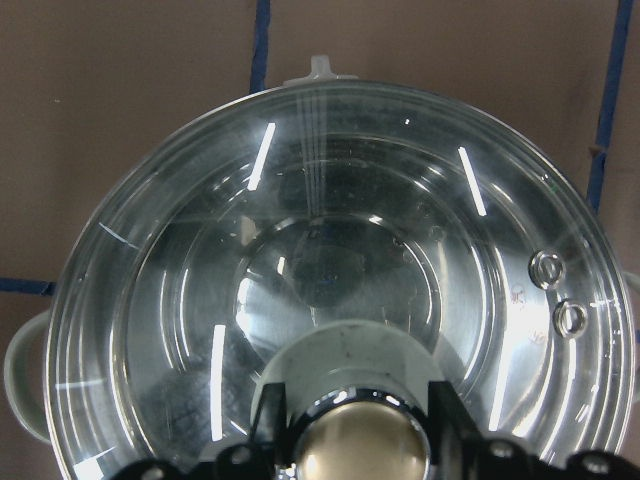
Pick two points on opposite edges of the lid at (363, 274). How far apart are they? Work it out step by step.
True size ≈ 22.4 cm
Opposite edges: (59, 284), (615, 267)
Size in pixels = √((615 − 59)² + (284 − 267)²) = 556 px
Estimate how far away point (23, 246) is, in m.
0.322
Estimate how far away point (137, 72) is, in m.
0.308
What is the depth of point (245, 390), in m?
0.260
